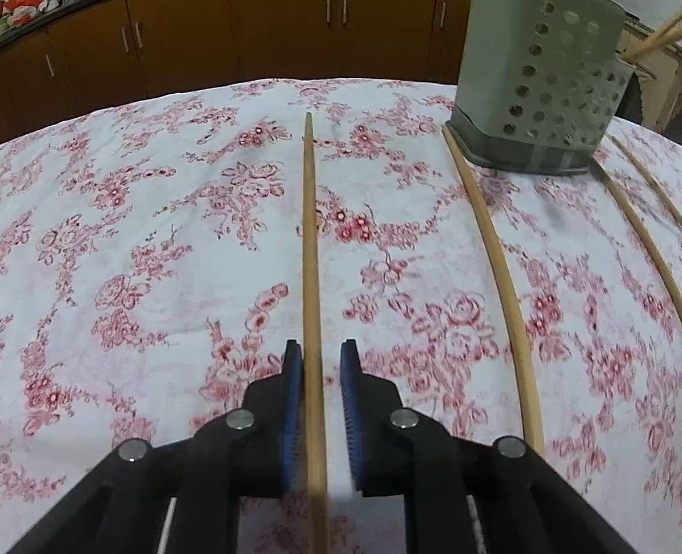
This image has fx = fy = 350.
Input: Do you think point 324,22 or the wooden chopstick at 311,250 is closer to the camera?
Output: wooden chopstick at 311,250
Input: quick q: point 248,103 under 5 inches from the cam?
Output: no
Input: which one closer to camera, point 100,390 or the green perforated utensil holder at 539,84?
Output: point 100,390
